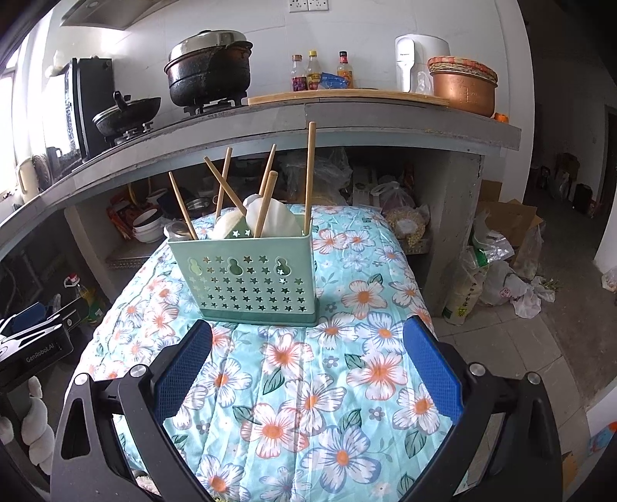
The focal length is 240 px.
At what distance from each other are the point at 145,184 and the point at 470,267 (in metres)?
1.552

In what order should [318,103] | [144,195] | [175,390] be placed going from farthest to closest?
[144,195]
[318,103]
[175,390]

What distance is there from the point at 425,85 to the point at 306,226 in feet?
2.119

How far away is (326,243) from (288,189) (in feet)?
1.245

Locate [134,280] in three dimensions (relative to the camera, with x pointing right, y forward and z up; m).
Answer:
(-0.392, 0.436, -0.057)

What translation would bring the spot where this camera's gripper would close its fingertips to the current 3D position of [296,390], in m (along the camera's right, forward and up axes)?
(-0.012, 0.108, -0.117)

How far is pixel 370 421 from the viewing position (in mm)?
196

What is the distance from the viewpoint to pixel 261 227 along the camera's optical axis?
23.5 cm

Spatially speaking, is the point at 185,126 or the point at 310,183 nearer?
the point at 310,183

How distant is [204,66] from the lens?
0.456 metres

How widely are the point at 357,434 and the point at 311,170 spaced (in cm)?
28.0

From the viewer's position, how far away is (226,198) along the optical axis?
86.7 cm

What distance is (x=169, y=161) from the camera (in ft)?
1.659

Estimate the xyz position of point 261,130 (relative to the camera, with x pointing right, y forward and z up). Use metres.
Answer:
(-0.094, 0.452, 0.266)

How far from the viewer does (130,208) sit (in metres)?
0.894

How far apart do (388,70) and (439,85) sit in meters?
0.463

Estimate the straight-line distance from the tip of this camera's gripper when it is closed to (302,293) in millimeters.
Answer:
161

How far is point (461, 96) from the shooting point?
15.81 inches

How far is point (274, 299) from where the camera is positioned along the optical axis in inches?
11.97

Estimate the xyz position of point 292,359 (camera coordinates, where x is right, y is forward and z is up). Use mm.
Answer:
(-16, 273, -128)

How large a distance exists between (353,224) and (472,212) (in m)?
0.431

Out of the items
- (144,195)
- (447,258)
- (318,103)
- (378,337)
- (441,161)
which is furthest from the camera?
(144,195)

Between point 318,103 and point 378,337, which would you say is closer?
point 378,337

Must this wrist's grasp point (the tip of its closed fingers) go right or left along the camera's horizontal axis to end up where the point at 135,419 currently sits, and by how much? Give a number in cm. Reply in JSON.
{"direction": "left", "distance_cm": 5.0}

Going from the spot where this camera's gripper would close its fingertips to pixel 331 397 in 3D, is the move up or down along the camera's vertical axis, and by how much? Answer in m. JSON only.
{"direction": "down", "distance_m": 0.120}

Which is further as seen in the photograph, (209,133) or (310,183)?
(209,133)

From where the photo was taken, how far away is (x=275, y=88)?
829mm
